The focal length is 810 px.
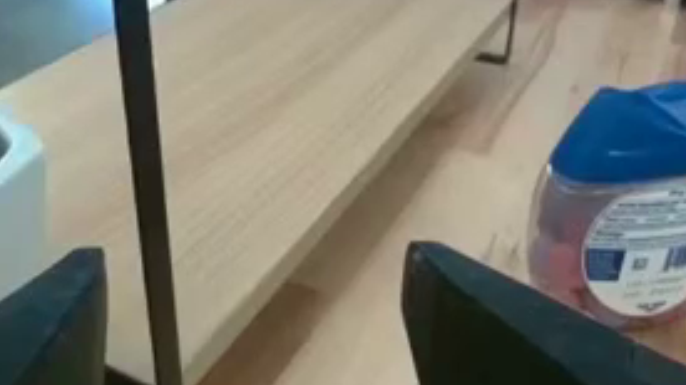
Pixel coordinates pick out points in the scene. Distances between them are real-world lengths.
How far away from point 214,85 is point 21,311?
34.5cm

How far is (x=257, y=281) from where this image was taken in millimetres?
282

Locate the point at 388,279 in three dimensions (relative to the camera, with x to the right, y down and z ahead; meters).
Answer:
(0.018, 0.037, 0.363)

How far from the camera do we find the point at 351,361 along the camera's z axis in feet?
1.047

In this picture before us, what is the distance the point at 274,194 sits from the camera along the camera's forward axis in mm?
329

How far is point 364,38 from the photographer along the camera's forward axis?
1.566 ft

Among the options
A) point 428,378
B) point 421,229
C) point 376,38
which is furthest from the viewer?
point 376,38

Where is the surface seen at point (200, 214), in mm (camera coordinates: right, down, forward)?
(-57, 9, 313)

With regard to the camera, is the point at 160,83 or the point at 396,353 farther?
the point at 160,83

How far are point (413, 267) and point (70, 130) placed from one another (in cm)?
29.9

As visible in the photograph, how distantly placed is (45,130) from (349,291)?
160 mm

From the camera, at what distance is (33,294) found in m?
0.084

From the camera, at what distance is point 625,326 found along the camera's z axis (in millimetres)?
349

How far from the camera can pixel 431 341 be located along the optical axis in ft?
0.327

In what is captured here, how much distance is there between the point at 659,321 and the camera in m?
0.350

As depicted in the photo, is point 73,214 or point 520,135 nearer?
point 73,214

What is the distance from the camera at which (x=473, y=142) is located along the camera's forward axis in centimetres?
47.5

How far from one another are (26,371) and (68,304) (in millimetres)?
15

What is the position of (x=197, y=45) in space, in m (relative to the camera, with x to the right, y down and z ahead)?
(-0.085, -0.086, 0.462)

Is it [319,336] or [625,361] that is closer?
[625,361]

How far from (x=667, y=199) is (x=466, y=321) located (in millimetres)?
242

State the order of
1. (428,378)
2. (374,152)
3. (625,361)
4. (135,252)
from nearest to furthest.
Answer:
(625,361) → (428,378) → (135,252) → (374,152)

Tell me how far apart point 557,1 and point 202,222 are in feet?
1.560
